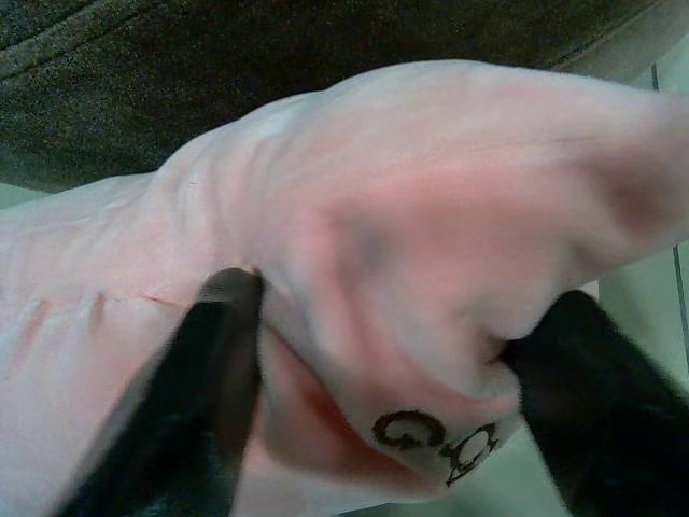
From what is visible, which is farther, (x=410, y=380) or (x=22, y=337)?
(x=22, y=337)

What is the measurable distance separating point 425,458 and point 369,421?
1.6 cm

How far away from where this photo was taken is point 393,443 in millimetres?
81

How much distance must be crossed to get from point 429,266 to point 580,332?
2.5cm

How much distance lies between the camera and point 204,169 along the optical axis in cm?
11.7

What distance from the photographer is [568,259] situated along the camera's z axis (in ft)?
0.230

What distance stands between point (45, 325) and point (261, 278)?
68mm

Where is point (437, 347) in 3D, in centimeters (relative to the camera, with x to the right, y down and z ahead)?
(1.5, 1.5, 7.1)

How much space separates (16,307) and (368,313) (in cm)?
10.8

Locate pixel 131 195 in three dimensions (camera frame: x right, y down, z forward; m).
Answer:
(-0.064, -0.018, 0.132)

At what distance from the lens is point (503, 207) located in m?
0.067

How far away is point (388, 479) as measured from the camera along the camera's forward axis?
90mm

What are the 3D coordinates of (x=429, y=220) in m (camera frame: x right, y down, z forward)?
(0.013, -0.006, 0.070)

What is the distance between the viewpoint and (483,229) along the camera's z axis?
0.068 metres

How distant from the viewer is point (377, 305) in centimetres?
7.2

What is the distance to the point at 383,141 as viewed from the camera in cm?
7.5

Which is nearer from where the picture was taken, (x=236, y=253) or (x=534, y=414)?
(x=534, y=414)

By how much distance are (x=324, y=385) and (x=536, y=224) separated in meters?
0.046

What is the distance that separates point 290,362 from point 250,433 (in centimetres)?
1.5

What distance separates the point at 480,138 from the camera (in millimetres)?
69
